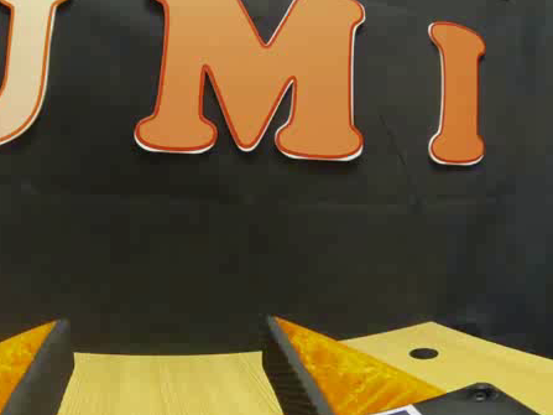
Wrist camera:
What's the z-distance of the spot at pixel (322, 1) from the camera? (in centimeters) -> Depth: 65.2 cm.
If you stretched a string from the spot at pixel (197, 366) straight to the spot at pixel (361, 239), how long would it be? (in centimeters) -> ~38.7 cm
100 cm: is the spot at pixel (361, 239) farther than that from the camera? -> nope
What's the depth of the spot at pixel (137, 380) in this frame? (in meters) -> That's 0.519 m.
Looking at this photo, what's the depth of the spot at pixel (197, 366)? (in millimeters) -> Looks like 608 mm.
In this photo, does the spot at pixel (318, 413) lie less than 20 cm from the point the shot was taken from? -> yep
